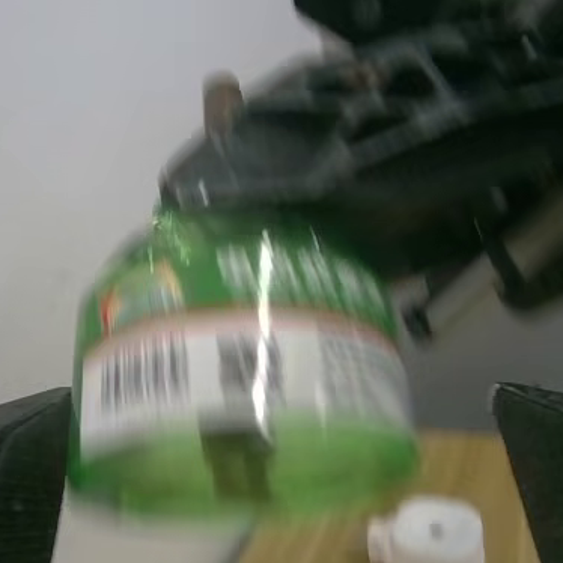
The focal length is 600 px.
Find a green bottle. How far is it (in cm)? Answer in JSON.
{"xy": [241, 381], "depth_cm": 7.9}
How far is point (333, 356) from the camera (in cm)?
8.4
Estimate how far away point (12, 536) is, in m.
0.07
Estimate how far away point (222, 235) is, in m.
0.09
